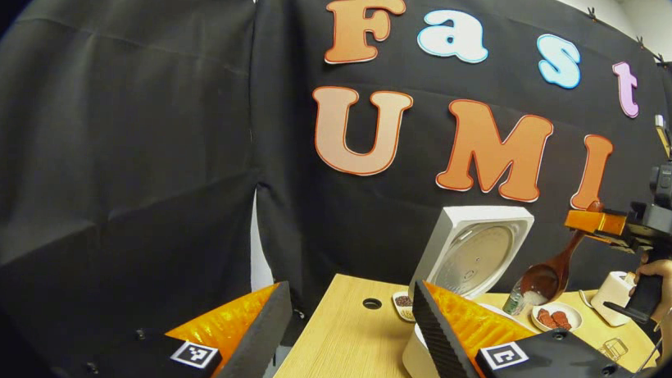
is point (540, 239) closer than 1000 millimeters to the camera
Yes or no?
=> Yes
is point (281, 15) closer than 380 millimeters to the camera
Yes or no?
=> No
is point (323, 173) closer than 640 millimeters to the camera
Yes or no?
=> No
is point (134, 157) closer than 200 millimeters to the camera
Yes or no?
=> No
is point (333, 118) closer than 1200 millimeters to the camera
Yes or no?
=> Yes
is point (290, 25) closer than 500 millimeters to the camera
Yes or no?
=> No
